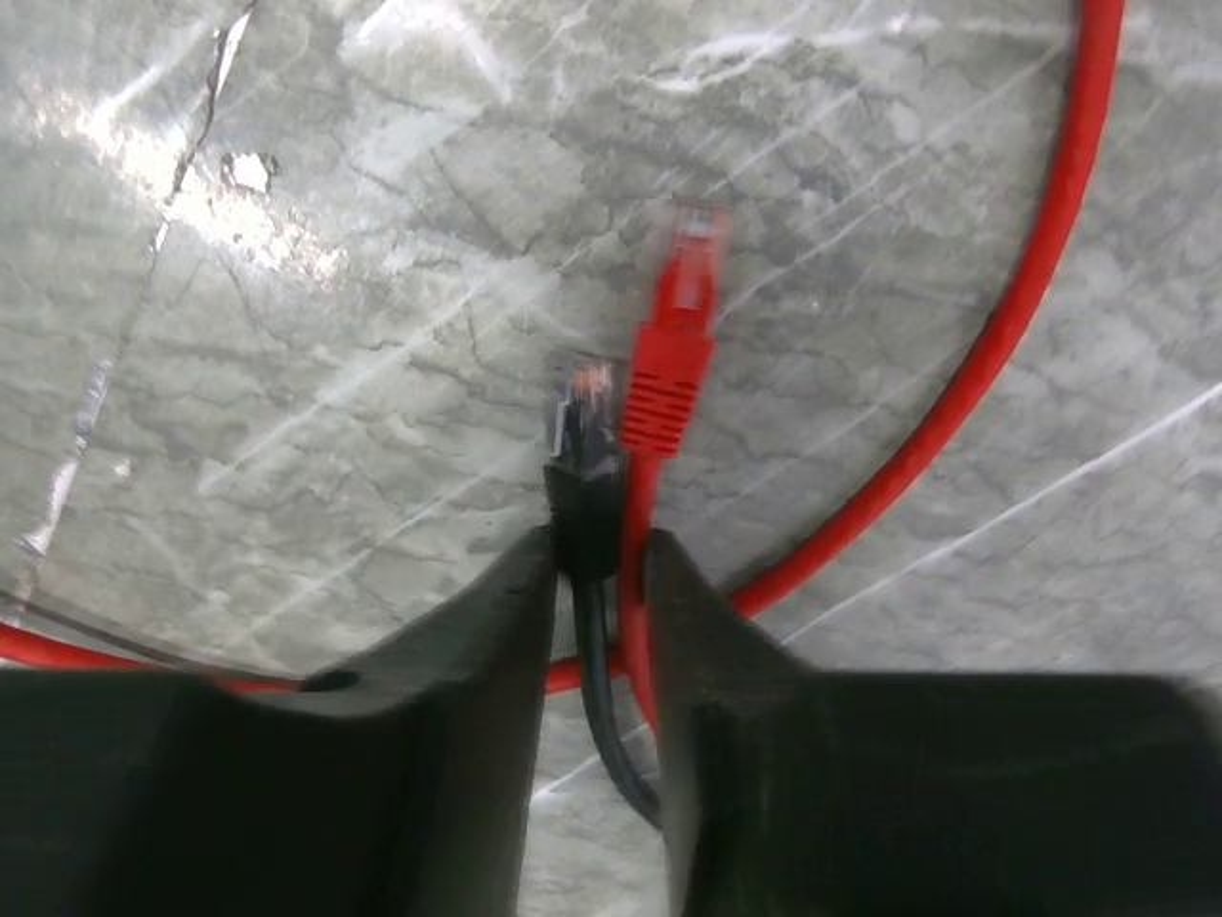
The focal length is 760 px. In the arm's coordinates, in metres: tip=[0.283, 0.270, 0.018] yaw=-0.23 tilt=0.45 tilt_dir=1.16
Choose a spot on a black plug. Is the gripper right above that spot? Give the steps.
Black plug: at (585, 459)
Where the gripper would land: (598, 547)
Error right in the image ≈ -0.002 m
Error up in the image ≈ 0.022 m
Image right, in the arm's axes = (cos(yaw), sin(yaw)) = (cos(-0.23), sin(-0.23)) = (0.974, -0.228)
Image up, in the arm's axes = (-sin(yaw), cos(yaw)) = (0.228, 0.974)
Move = error right × image right + error up × image up = -0.002 × (0.974, -0.228) + 0.022 × (0.228, 0.974) = (0.003, 0.022) m
Target = tip + move = (0.283, 0.270) + (0.003, 0.022) = (0.286, 0.292) m
Distance to move = √(0.003² + 0.022²) = 0.022 m
Lined up (within 0.02 m)? 0.022 ≥ 0.02, so no
